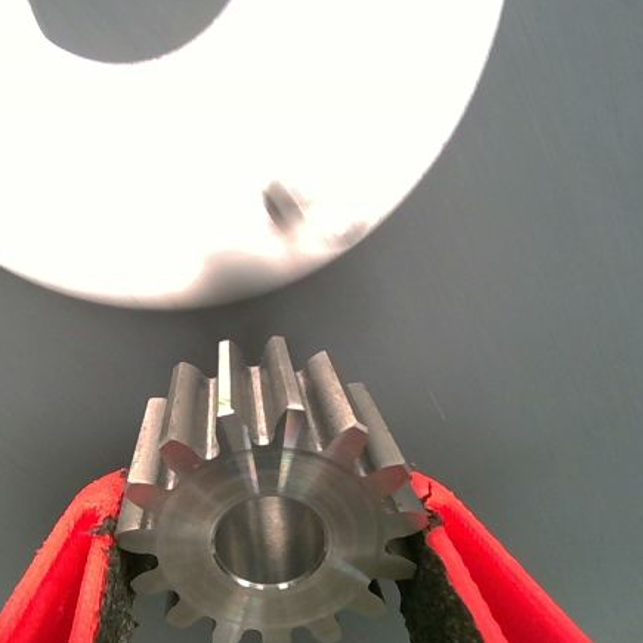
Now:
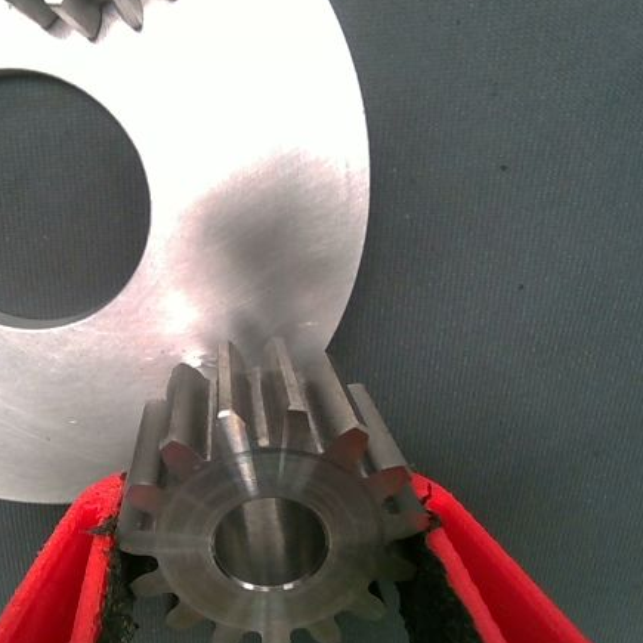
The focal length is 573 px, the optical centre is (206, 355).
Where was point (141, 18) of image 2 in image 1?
out of view
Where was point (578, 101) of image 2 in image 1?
out of view
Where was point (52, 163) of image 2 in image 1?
out of view
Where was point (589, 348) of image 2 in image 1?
out of view
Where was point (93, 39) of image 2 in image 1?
out of view
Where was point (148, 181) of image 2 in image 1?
out of view
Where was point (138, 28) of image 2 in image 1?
out of view
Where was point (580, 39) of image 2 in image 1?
out of view
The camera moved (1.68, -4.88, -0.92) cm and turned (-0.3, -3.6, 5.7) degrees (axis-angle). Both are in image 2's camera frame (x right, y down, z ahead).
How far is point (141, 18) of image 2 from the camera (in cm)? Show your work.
In image 1: out of view, so can't triangulate
Depth by eye ≈ 9.8 cm
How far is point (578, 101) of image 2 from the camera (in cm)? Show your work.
In image 1: out of view, so can't triangulate
Depth by eye ≈ 11.0 cm
